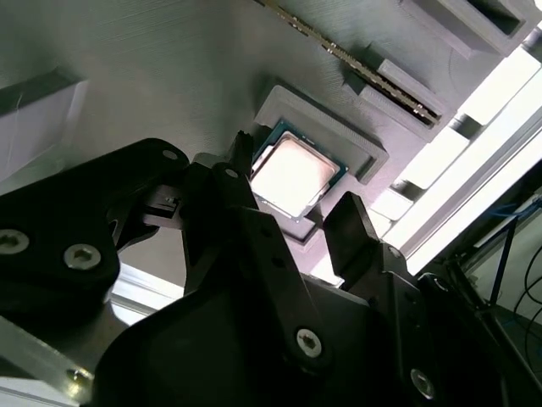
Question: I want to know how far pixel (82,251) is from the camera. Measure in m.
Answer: ~0.067 meters

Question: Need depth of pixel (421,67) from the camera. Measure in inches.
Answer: ~5.3 inches

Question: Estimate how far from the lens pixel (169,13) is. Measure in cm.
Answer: ~12.6 centimeters

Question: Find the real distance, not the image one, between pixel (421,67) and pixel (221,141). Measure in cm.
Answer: ~9.0 centimeters

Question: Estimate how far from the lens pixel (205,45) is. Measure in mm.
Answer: ~132 millimeters

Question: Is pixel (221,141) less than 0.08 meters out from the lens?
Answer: No

